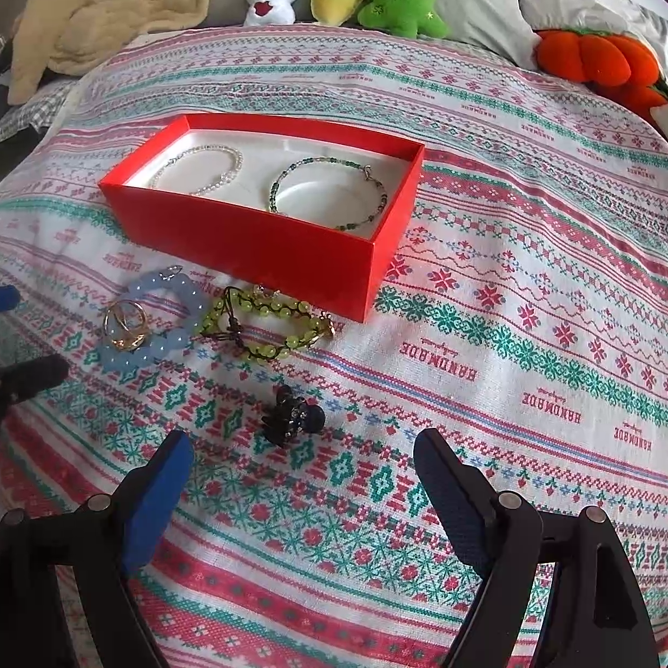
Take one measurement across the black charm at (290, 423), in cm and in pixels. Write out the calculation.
Physical span: about 2.3 cm
Endpoints: (277, 445), (305, 400)
Span in pixels = sqrt((305 - 277)^2 + (445 - 400)^2) = 53 px
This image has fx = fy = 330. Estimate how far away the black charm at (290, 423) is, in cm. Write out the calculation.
Depth = focal length * physical span / span in pixels = 330 * 2.3 / 53 = 14.3 cm
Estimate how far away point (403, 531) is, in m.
0.118
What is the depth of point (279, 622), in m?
0.101
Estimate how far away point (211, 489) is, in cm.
12.6
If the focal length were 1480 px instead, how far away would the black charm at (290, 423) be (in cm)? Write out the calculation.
Depth = focal length * physical span / span in pixels = 1480 * 2.3 / 53 = 64.2 cm
